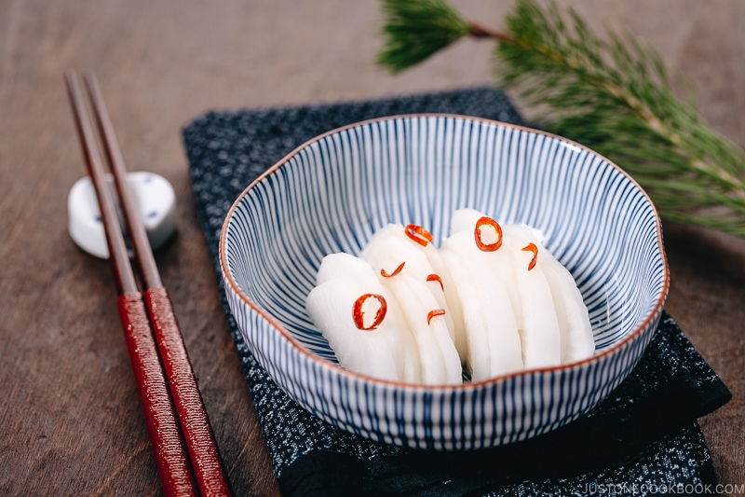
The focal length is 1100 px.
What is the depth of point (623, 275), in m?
0.320
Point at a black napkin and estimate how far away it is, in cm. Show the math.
Pixel: (537, 465)
Edges: (183, 137), (705, 488)
Span in the image = √((705 − 183)² + (488 − 137)²) = 629 px
Real span ≈ 17.0 cm
Depth = focal length × real span ÷ span in the image = 1100 × 17.0 ÷ 629 = 29.7 cm
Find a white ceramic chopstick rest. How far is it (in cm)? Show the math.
Pixel: (144, 199)
Edges: (68, 220), (175, 202)
Span in the image = √((175 − 68)² + (220 − 202)²) = 109 px
Real span ≈ 3.8 cm
Depth = focal length × real span ÷ span in the image = 1100 × 3.8 ÷ 109 = 38.3 cm
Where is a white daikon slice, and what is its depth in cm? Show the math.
Pixel: (482, 310)
Edges: (456, 233), (505, 373)
Span in the image = √((505 − 456)² + (373 − 233)²) = 148 px
Real span ≈ 4.0 cm
Depth = focal length × real span ÷ span in the image = 1100 × 4.0 ÷ 148 = 29.7 cm
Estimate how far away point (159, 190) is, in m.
0.392
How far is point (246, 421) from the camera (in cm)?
32.0
